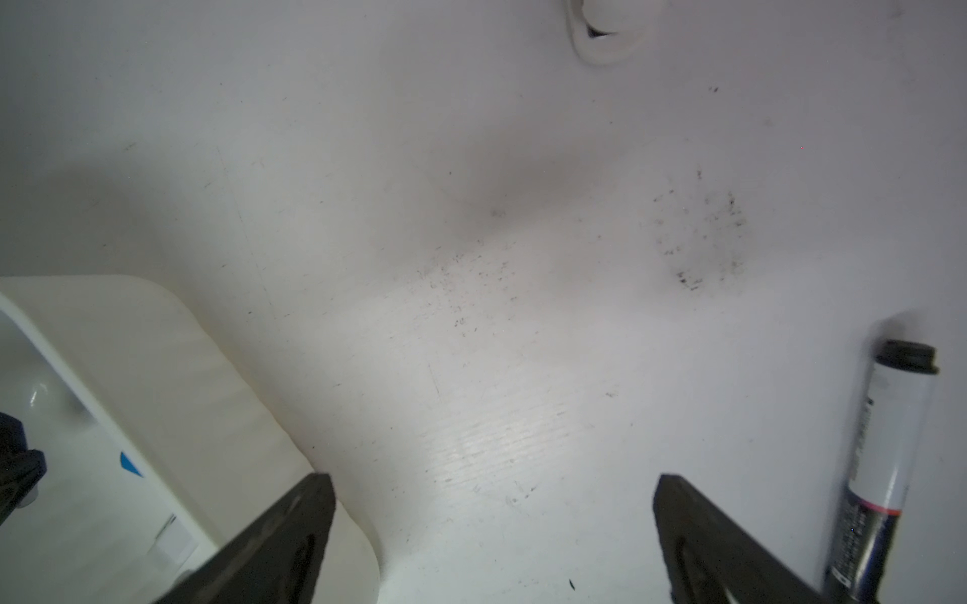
Say the depth of the black marker at (879, 469). (in cm) Answer in JSON.
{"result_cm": 14.0}
Estimate the left/right move needed to align the gripper with the black marker at (879, 469). (in cm) Answer in JSON. Use signs: + is left.
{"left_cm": -16.3}
